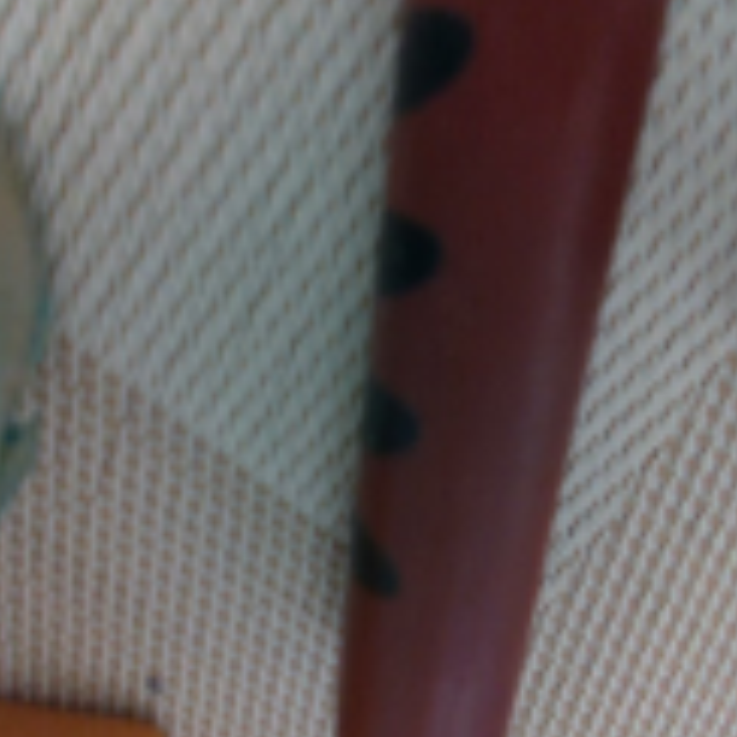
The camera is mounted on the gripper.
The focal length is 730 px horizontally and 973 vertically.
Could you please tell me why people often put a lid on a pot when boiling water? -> A lid keeps the heat in, so the water boils sooner and less energy is used.
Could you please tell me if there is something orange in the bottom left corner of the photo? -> Yes, there is.
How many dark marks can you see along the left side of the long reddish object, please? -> Four dark marks.
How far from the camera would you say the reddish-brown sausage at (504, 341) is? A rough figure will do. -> 5cm
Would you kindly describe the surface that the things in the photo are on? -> They are on a pale, woven-looking surface with small brownish gaps in its pattern.
